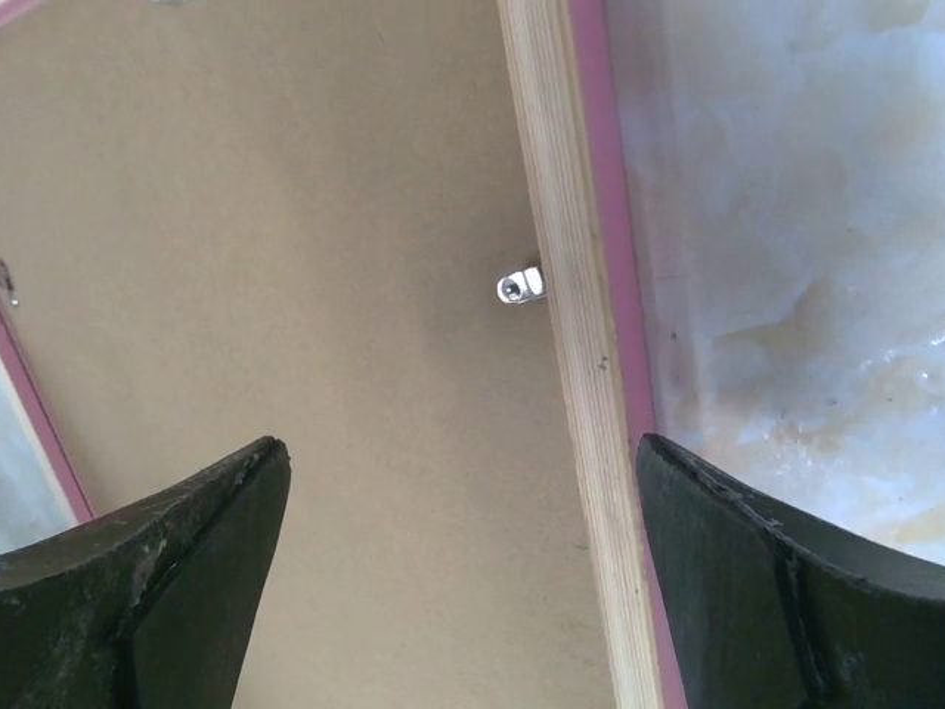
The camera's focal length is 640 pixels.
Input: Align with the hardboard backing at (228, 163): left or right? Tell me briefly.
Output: That's left.
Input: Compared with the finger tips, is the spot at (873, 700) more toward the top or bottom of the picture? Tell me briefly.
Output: The spot at (873, 700) is nearer the bottom of the picture than the finger tips.
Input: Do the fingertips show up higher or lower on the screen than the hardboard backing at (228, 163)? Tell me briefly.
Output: The fingertips are lower in the picture.
